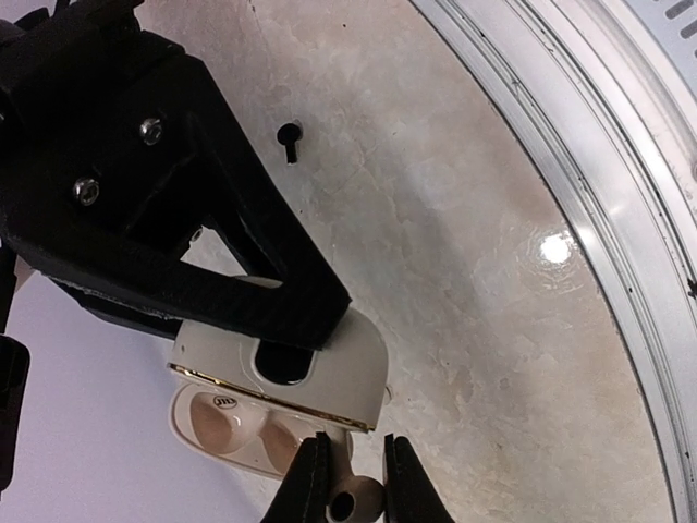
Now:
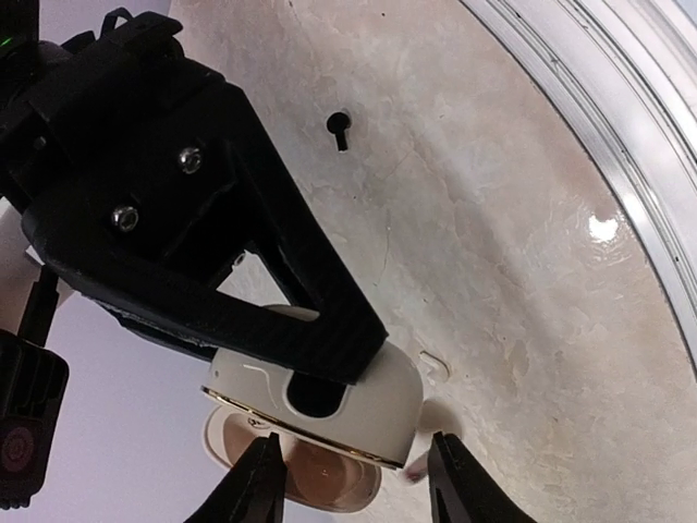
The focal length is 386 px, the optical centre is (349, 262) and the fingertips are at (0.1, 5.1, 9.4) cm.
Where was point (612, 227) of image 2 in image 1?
[564, 255]
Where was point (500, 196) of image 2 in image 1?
[449, 218]
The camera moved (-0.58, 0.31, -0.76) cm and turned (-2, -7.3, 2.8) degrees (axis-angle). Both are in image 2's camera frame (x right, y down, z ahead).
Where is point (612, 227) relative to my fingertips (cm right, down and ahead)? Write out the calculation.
Same point in image 1: (564, 255)
Lens distortion: too large to triangulate
Depth ≈ 17.0 cm
Right of the camera ≈ 13.9 cm
Down from the camera ≈ -1.9 cm
Offset = (right, down, depth) − fingertips = (13.9, -1.9, 17.0) − (0.1, 5.1, 9.4) = (13.8, -7.0, 7.6) cm
Would closing now pinch that exact spot? no
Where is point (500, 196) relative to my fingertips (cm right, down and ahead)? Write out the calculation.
Same point in image 1: (449, 218)
Lens distortion: small
Corrected for the turn = (449, 218) rotated by (2, 7.3, -2.8) degrees = (501, 196)
Shift in x = 501 − 500 = 1 px, too small to triangulate
Depth ≈ 21.5 cm
Right of the camera ≈ 9.0 cm
Down from the camera ≈ -3.9 cm
Offset = (right, down, depth) − fingertips = (9.0, -3.9, 21.5) − (0.1, 5.1, 9.4) = (8.9, -9.0, 12.1) cm
Would closing now pinch that exact spot? no
